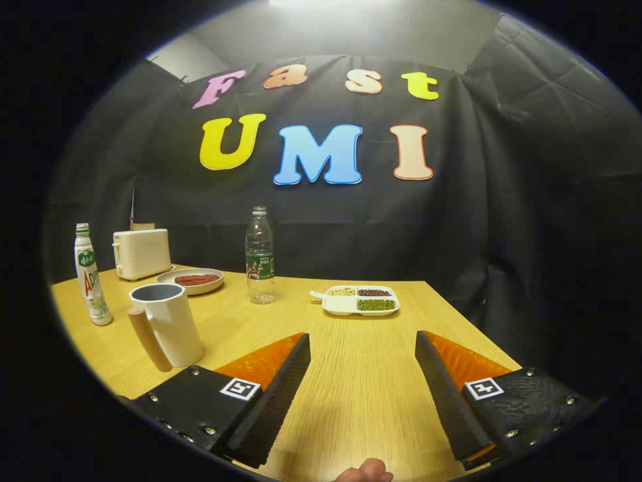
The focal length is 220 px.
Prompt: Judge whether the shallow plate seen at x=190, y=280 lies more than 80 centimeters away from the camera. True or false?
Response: False.

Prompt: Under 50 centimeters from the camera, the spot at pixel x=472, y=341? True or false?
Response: True.

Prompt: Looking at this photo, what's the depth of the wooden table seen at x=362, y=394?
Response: About 16.3 centimeters.

